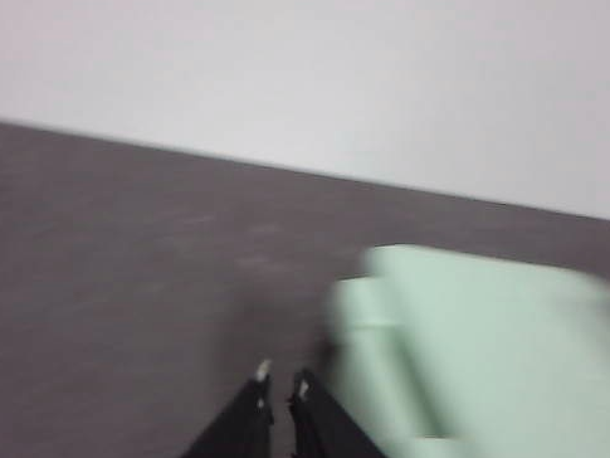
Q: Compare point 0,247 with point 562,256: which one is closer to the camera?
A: point 0,247
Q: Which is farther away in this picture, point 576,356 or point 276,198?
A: point 276,198
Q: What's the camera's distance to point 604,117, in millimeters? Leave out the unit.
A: 775
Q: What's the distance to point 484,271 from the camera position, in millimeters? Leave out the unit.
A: 372
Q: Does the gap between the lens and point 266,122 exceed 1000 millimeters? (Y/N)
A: N.
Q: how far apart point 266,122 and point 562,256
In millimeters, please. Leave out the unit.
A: 385
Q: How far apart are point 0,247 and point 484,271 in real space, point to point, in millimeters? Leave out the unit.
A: 358
